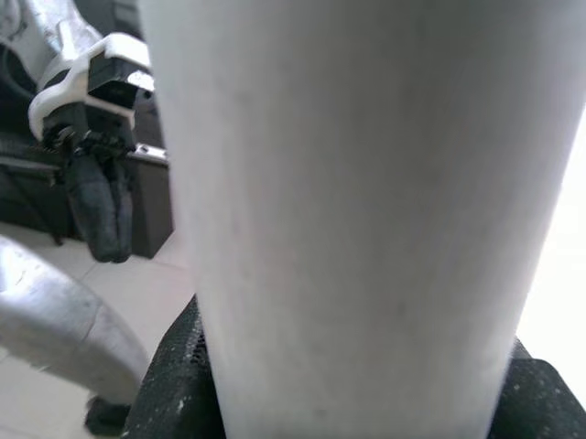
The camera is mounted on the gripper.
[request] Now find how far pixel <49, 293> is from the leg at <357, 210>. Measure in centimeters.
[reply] about 39.7 cm
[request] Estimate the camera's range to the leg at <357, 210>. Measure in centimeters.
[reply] about 4.5 cm
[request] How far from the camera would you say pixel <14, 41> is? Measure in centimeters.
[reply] about 27.4 cm
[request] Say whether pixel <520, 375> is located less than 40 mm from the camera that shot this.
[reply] nope
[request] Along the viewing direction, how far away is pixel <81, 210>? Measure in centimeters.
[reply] about 22.0 cm
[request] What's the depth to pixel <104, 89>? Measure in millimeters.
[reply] about 226 mm
